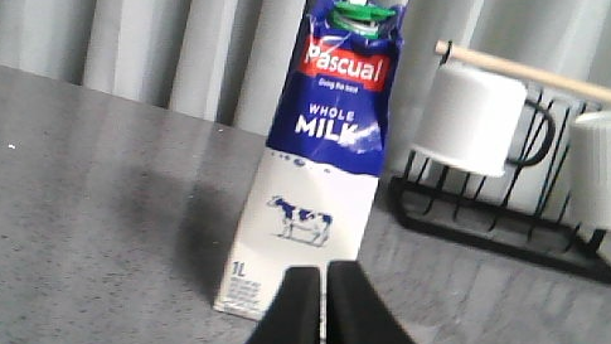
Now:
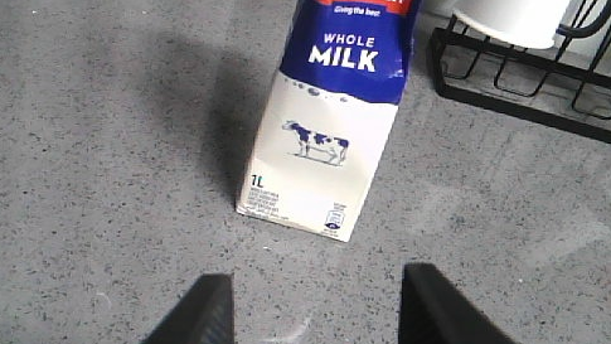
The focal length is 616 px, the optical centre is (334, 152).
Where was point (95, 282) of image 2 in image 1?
out of view
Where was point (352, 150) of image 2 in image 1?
[335, 225]
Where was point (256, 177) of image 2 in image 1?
[238, 264]
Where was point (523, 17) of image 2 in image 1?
[475, 144]
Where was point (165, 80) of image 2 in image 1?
[139, 202]
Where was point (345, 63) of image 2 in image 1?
[328, 135]
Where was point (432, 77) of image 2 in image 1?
[395, 213]
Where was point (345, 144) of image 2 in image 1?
[329, 220]
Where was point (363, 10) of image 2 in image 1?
[343, 86]
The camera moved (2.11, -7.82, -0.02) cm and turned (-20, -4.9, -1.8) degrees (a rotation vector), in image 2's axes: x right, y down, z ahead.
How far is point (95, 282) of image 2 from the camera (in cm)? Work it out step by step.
In image 1: out of view, so can't triangulate
Depth by eye ≈ 31.3 cm
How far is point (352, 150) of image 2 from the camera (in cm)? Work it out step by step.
In image 1: (335, 225)
Lens distortion: small
Without the rotation = (335, 225) rotated by (20, 4.9, 1.8) degrees = (390, 8)
Shift in y = 8 - 150 = -142 px
Pixels from centre = 8 - 152 = -144 px
Depth = (focal length * move down - pixels from centre * move ahead) / shift = (616 * (-7.82) - (-144) * (-0.02)) / (-142) = (-4817.12 - 2.88) / (-142) = -4820 / (-142) = 33.9 cm
